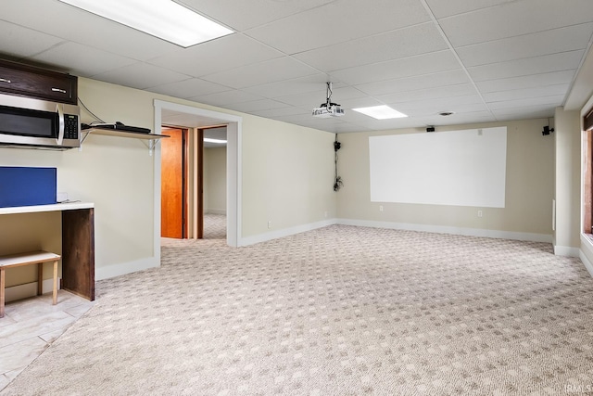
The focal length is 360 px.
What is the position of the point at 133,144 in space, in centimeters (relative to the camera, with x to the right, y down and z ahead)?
(-212, -70, 463)

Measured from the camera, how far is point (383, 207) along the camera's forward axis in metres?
8.74

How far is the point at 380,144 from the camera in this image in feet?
28.5

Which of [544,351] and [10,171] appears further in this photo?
[10,171]

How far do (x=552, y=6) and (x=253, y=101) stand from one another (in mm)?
3784

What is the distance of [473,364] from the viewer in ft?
7.68

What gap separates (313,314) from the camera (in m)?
3.18

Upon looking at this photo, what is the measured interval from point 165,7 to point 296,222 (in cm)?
573

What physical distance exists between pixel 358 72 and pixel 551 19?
175 cm

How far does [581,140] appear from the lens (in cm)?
528

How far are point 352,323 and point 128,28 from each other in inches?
117

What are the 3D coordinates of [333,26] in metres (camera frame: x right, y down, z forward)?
(0.28, -1.30, 2.70)

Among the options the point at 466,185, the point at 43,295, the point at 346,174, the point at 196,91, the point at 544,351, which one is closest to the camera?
the point at 544,351

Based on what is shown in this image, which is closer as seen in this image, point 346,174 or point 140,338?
point 140,338

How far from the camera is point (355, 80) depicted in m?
4.14

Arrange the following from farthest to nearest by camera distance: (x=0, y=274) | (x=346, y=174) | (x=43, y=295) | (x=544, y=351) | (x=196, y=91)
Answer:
(x=346, y=174), (x=196, y=91), (x=43, y=295), (x=0, y=274), (x=544, y=351)

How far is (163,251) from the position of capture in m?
5.96

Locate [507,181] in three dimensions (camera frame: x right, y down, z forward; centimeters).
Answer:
(427, -34, 720)

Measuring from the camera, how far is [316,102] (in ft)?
17.7

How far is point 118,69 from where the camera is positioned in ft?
12.3

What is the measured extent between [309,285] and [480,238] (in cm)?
478

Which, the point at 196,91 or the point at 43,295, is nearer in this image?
the point at 43,295

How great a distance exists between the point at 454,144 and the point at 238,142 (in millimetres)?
4703
